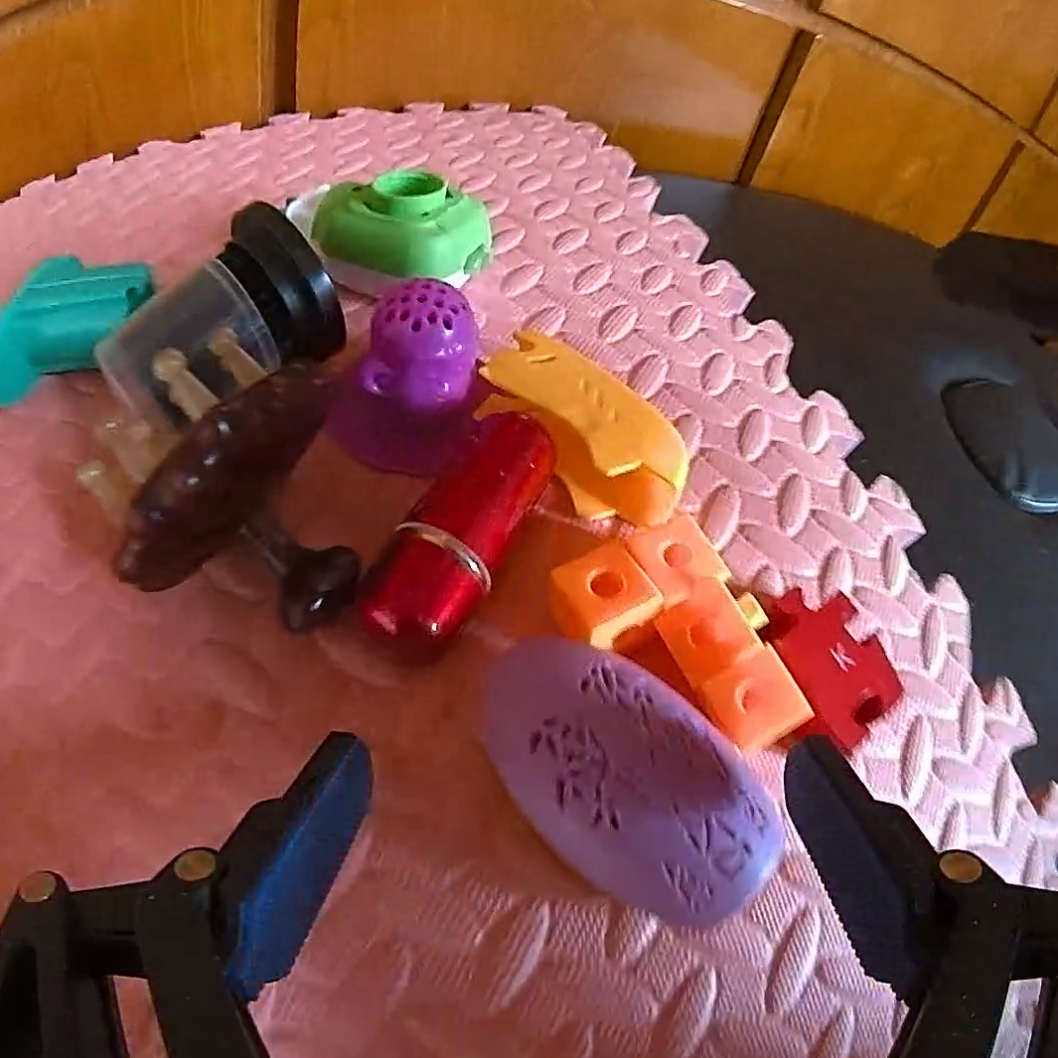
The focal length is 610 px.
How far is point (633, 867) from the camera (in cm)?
10.7
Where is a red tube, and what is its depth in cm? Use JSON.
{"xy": [463, 533], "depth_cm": 13.3}
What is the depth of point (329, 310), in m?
0.146
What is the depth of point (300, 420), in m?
0.114
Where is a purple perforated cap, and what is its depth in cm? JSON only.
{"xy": [418, 375], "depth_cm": 15.1}
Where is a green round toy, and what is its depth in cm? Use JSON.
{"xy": [398, 226], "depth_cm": 17.3}
